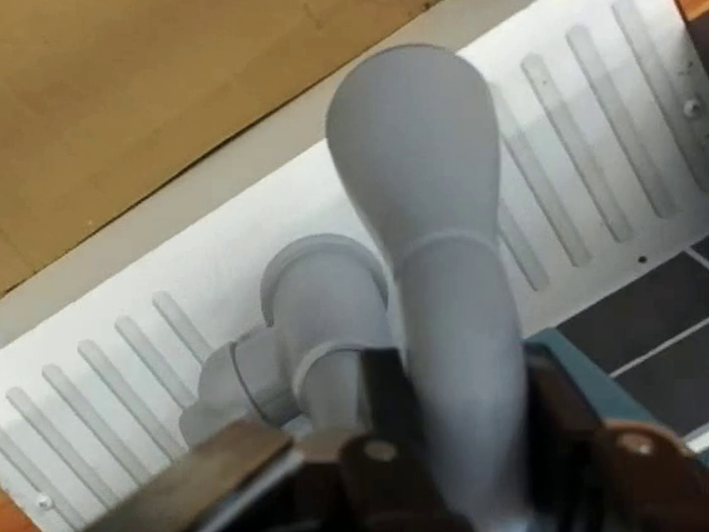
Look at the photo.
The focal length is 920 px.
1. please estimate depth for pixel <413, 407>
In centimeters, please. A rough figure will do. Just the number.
16
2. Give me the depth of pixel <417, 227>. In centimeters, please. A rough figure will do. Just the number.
17
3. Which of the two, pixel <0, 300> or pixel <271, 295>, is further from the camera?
pixel <0, 300>
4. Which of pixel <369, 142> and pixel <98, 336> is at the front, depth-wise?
pixel <369, 142>
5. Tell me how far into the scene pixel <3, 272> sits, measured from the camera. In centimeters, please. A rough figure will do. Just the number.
44
